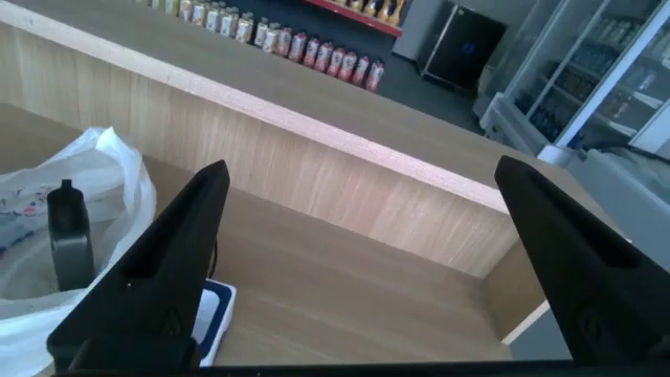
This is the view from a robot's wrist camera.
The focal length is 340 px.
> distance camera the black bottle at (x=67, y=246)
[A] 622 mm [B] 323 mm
B
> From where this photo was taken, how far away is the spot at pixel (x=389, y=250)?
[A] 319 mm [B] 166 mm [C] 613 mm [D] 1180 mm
C
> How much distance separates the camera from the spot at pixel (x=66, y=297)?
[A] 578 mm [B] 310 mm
B
